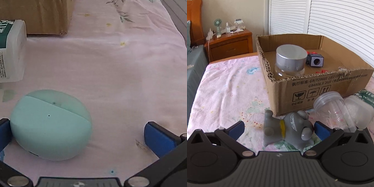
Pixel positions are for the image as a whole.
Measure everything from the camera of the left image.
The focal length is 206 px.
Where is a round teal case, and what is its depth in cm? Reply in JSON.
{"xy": [53, 128], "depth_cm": 11.2}
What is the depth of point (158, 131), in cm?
11.2
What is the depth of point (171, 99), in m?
0.168
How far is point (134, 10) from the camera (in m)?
0.263
